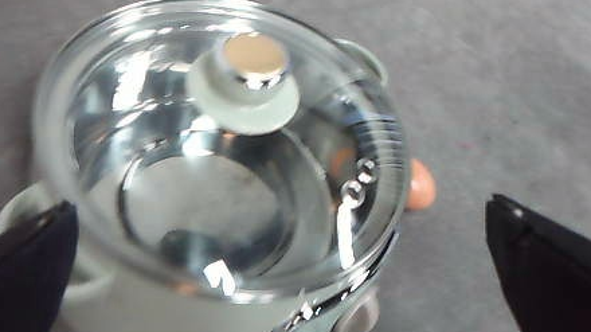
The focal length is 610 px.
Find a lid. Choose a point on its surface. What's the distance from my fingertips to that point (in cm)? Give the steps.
Where the fingertips would meet: at (282, 218), depth ≈ 13.3 cm
Lid: at (223, 147), depth ≈ 51.4 cm
Forward = object depth - fingertip depth = 51.4 - 13.3 = 38.1 cm
Right of the fingertips ≈ -5.0 cm
Down from the fingertips ≈ 1.7 cm
Total distance = √(forward² + right² + down²) = √(38.1² + (-5.0)² + 1.7²) = 38.5 cm
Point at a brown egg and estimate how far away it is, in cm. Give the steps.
Position in the image: (423, 187)
Edges: (420, 209), (425, 166)
Apparent size = √((425 - 420)² + (209 - 166)²) = 43 px
Physical size ≈ 3.9 cm
Distance = focal length × physical size / apparent size = 610 × 3.9 / 43 = 55.3 cm
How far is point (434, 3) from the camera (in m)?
0.82
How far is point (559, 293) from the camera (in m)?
0.10
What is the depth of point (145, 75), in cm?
44.4
